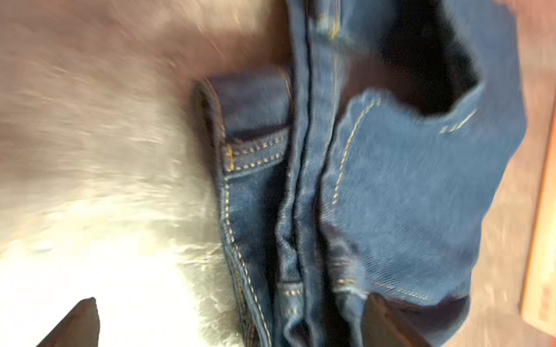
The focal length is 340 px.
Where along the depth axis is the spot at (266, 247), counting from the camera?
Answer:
~16 cm.
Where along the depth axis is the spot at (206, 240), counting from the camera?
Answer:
~18 cm.
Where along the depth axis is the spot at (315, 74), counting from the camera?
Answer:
~16 cm.
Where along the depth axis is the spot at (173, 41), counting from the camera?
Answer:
~14 cm.
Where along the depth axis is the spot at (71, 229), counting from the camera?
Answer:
~13 cm.
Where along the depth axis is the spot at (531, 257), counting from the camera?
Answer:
~52 cm.
